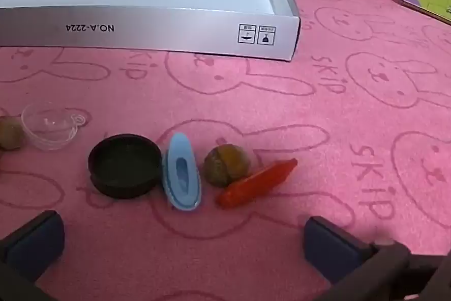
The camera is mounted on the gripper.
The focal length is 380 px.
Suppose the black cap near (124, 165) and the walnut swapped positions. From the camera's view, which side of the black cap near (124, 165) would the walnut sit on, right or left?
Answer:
Left
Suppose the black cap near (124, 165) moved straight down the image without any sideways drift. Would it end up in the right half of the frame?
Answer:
No
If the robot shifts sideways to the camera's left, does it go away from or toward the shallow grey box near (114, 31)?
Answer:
Toward
